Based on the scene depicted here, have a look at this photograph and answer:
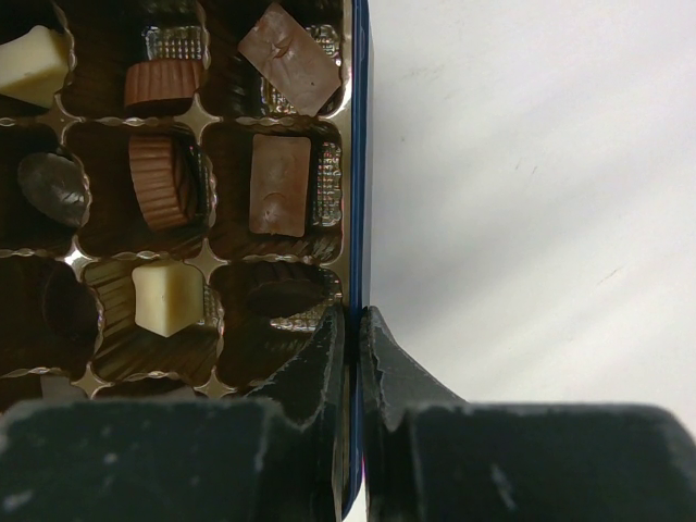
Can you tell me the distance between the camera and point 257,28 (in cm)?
16.4

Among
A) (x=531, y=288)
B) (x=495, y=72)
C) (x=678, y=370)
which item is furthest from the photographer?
(x=678, y=370)

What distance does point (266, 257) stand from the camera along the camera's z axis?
0.557ft

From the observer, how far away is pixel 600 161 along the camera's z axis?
27.1 centimetres

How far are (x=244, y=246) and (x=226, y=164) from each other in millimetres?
29

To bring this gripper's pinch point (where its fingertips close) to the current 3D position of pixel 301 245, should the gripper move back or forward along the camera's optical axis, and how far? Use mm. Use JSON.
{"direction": "forward", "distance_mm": 24}

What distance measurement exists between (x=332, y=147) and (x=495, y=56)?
12.5 cm

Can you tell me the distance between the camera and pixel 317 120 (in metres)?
0.16

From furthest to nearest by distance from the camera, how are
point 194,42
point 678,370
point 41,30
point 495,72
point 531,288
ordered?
point 678,370 → point 531,288 → point 495,72 → point 194,42 → point 41,30

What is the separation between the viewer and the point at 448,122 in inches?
9.70

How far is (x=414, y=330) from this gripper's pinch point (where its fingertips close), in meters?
0.12

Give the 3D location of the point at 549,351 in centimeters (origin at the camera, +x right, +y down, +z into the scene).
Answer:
(12.6, 5.7, 28.9)

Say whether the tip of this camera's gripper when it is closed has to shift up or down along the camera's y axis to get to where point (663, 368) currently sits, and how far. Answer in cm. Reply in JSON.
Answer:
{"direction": "down", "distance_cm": 5.6}

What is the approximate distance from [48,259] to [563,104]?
25.8cm

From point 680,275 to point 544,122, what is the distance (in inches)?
5.72

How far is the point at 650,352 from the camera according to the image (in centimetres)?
30.8

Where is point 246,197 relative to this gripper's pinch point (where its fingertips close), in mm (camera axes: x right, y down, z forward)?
(-40, -41, 27)

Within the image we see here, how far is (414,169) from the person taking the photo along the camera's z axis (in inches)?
9.72

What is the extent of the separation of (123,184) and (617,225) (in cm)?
27.0

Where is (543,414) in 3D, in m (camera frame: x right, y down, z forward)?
(0.014, 0.011, 0.033)

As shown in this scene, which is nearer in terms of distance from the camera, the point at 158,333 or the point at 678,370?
the point at 158,333

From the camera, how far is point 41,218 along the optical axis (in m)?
0.18

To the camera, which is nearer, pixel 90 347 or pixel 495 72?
pixel 90 347

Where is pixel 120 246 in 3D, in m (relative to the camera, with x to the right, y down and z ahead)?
(-0.083, -0.005, 0.173)

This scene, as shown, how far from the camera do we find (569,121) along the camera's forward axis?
0.858 ft

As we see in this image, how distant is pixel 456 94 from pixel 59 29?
0.18 m

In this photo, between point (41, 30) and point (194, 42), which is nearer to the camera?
point (41, 30)
